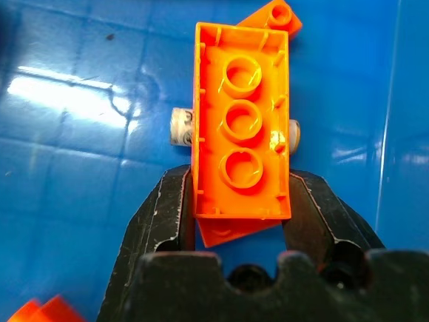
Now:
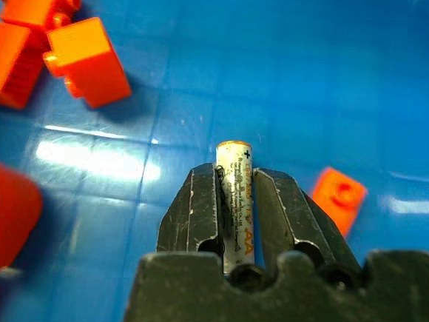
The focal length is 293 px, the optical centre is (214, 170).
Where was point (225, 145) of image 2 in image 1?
moved
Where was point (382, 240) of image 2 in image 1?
[316, 65]
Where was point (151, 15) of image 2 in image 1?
out of view
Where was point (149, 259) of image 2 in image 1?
on the gripper
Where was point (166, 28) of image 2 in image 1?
out of view
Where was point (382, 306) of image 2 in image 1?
on the gripper
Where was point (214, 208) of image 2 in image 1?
on the gripper
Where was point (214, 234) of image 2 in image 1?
on the gripper
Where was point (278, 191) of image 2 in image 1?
on the gripper
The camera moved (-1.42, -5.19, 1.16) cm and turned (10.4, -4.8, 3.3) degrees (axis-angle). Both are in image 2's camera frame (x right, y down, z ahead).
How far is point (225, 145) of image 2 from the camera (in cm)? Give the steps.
Match in image 1: it moved, so can't triangulate
Depth ≈ 11.5 cm
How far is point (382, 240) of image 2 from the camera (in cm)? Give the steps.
Match in image 1: (316, 65)
Lens distortion: small
With the camera's turn undone = (316, 65) rotated by (-10.4, 4.8, -3.3) degrees = (334, 113)
Parallax in y = 113 − 240 = -127 px
Pixels from centre = 113 − 170 = -57 px
Depth = (focal length × move down − pixels from centre × move ahead) ÷ parallax = (293 × (-5.19) − (-57) × 1.16) ÷ (-127) = (-1520.67 − (-66.12)) ÷ (-127) = -1454.55 ÷ (-127) = 11.5 cm
